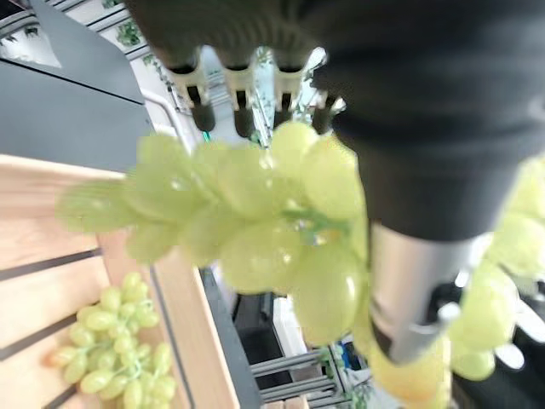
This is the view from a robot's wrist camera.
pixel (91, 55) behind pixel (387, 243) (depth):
51.9 centimeters
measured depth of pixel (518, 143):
5.0 centimeters
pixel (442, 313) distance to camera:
7.2 centimeters
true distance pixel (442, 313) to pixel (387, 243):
2.5 centimeters
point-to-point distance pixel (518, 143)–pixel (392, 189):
2.3 centimeters
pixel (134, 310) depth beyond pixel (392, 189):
27.5 centimeters
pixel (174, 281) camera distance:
38.2 centimeters
